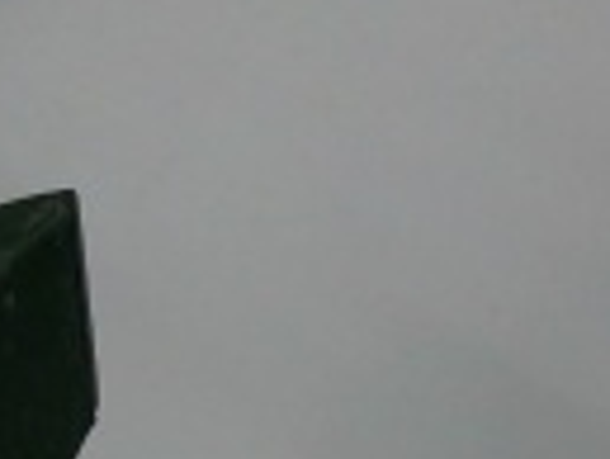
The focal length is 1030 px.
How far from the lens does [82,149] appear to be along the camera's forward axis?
28.2cm

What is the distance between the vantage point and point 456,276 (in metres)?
0.238

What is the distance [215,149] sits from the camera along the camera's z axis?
0.275 meters

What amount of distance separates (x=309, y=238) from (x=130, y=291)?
0.144ft

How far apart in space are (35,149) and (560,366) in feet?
0.498

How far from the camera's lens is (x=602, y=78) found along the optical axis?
10.59 inches

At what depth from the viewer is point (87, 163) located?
0.279 m

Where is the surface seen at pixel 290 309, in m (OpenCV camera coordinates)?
(-0.002, 0.018, 0.240)

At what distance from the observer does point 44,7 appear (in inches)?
12.76

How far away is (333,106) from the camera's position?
0.278m

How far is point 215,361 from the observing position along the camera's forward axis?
23.4 cm

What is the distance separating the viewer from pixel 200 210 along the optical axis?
262 millimetres

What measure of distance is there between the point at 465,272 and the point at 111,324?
83 mm

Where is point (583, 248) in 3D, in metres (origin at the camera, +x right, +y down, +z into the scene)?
(0.066, 0.004, 0.237)

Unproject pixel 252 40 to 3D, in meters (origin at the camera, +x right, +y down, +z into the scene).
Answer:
(-0.014, -0.055, 0.299)
